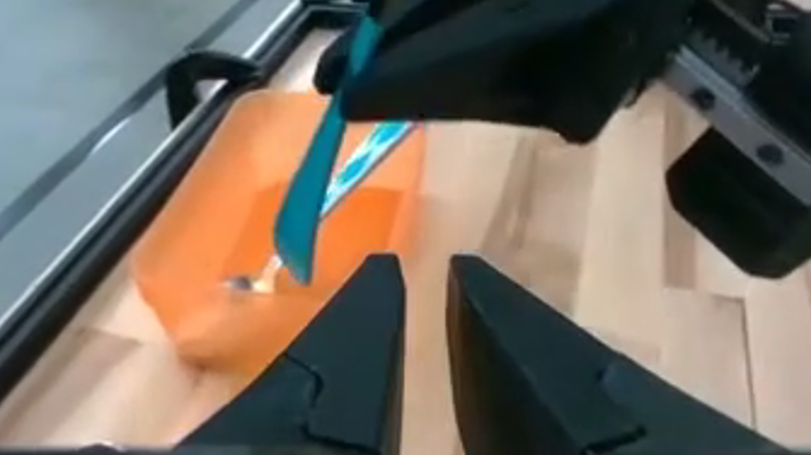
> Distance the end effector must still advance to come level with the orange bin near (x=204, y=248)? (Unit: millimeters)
311 mm.
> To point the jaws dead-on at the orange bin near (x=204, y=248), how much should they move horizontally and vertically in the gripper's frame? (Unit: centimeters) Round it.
10 cm to the left, then 15 cm down.
